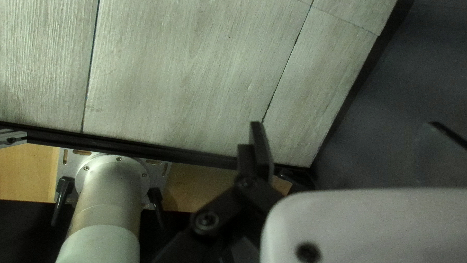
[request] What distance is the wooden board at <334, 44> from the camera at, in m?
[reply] 0.46 metres
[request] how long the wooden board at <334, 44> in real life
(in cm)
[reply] 29 centimetres
